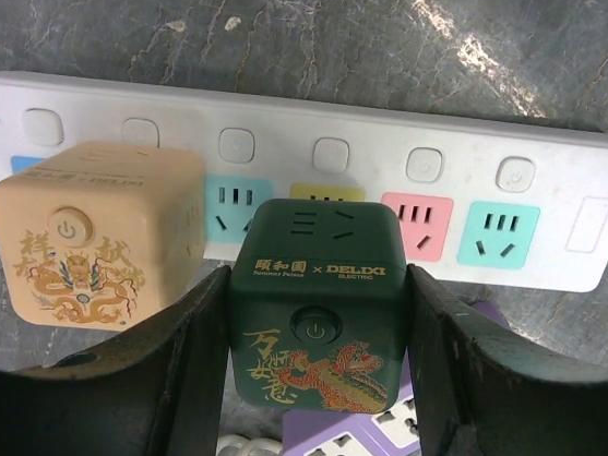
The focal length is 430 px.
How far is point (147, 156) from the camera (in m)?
0.17
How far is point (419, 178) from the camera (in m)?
0.19
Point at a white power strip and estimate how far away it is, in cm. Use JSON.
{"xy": [511, 204], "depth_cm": 19.9}
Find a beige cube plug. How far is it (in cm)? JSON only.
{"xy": [98, 225], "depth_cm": 13.8}
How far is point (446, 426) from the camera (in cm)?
8.8
